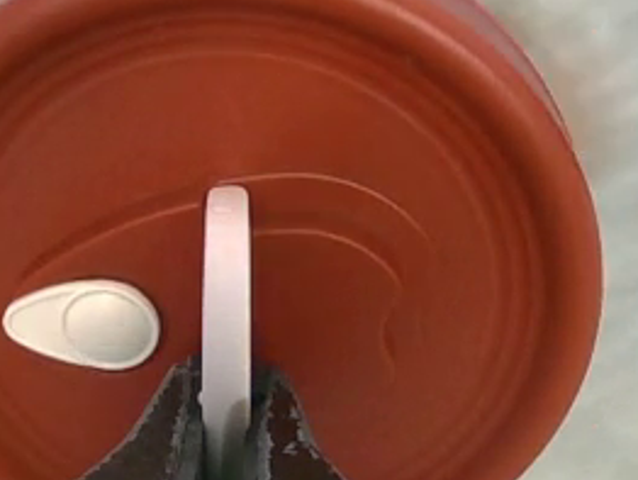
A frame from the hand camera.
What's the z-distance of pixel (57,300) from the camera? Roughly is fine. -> 141 mm.
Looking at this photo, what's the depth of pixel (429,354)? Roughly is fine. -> 149 mm.
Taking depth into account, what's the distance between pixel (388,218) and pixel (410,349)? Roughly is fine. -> 23 mm.
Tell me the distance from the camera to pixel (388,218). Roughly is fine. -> 139 mm.
